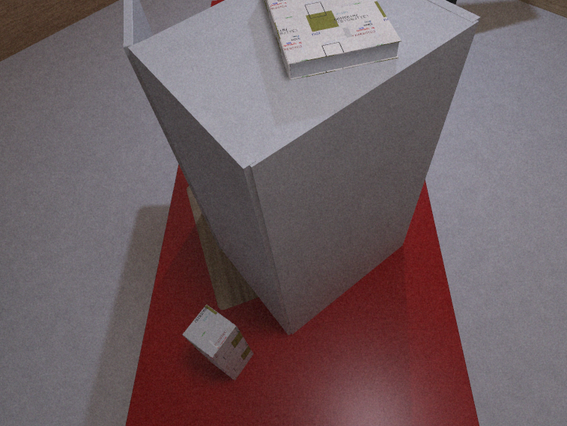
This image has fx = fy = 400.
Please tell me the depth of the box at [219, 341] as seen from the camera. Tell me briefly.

Roughly 27.9 inches from the viewpoint.

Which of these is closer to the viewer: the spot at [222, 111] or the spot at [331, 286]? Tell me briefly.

The spot at [222, 111] is in front.

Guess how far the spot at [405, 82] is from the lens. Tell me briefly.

19.2 inches.

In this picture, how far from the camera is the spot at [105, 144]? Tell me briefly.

99.2 inches, roughly.

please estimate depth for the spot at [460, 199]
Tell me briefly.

Close to 81.8 inches.

